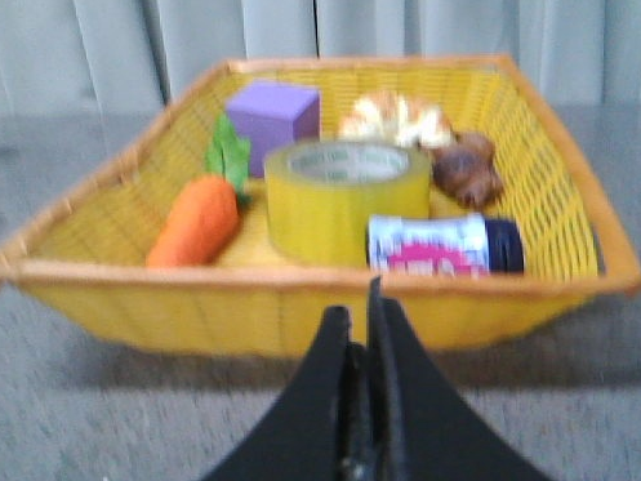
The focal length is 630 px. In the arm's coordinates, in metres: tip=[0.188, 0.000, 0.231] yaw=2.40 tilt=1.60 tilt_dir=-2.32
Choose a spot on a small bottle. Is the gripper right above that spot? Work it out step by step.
Small bottle: pixel (475, 244)
Spot straight below the gripper: below the image
Gap right in the image: about 0.052 m
Gap up in the image: about 0.190 m
Image right, in the arm's axes = (cos(yaw), sin(yaw)) = (cos(2.40), sin(2.40)) = (-0.737, 0.675)
Image up, in the arm's axes = (-sin(yaw), cos(yaw)) = (-0.675, -0.737)
Move = gap right * image right + gap up * image up = 0.052 * (-0.737, 0.675) + 0.190 * (-0.675, -0.737) = (-0.167, -0.105) m
Goal = tip + move = (0.188, 0.000) + (-0.167, -0.105) = (0.021, -0.105) m
Length of the move = sqrt((-0.167)^2 + (-0.105)^2) = 0.197 m
Lined up (within 0.02 m)? 0.197 >= 0.02, so no
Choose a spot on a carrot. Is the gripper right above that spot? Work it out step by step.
Carrot: pixel (203, 219)
Spot straight below the gripper: below the image
Gap right in the image: about -0.104 m
Gap up in the image: about 0.268 m
Image right, in the arm's axes = (cos(yaw), sin(yaw)) = (cos(2.40), sin(2.40)) = (-0.737, 0.675)
Image up, in the arm's axes = (-sin(yaw), cos(yaw)) = (-0.675, -0.737)
Move = gap right * image right + gap up * image up = -0.104 * (-0.737, 0.675) + 0.268 * (-0.675, -0.737) = (-0.104, -0.268) m
Goal = tip + move = (0.188, 0.000) + (-0.104, -0.268) = (0.084, -0.268) m
Length of the move = sqrt((-0.104)^2 + (-0.268)^2) = 0.287 m
Lined up (within 0.02 m)? 0.287 >= 0.02, so no
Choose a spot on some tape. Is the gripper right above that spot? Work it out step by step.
Tape: pixel (325, 186)
Spot straight below the gripper: below the image
Gap right in the image: about -0.024 m
Gap up in the image: about 0.254 m
Image right, in the arm's axes = (cos(yaw), sin(yaw)) = (cos(2.40), sin(2.40)) = (-0.737, 0.675)
Image up, in the arm's axes = (-sin(yaw), cos(yaw)) = (-0.675, -0.737)
Move = gap right * image right + gap up * image up = -0.024 * (-0.737, 0.675) + 0.254 * (-0.675, -0.737) = (-0.154, -0.203) m
Goal = tip + move = (0.188, 0.000) + (-0.154, -0.203) = (0.034, -0.203) m
Length of the move = sqrt((-0.154)^2 + (-0.203)^2) = 0.255 m
Lined up (within 0.02 m)? 0.255 >= 0.02, so no
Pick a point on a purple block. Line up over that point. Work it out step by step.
Purple block: pixel (271, 112)
Spot straight below the gripper: below the image
Gap right in the image: about -0.070 m
Gap up in the image: about 0.380 m
Image right, in the arm's axes = (cos(yaw), sin(yaw)) = (cos(2.40), sin(2.40)) = (-0.737, 0.675)
Image up, in the arm's axes = (-sin(yaw), cos(yaw)) = (-0.675, -0.737)
Move = gap right * image right + gap up * image up = -0.070 * (-0.737, 0.675) + 0.380 * (-0.675, -0.737) = (-0.205, -0.327) m
Goal = tip + move = (0.188, 0.000) + (-0.205, -0.327) = (-0.017, -0.327) m
Length of the move = sqrt((-0.205)^2 + (-0.327)^2) = 0.386 m
Lined up before moving (within 0.02 m)? 0.386 >= 0.02, so no
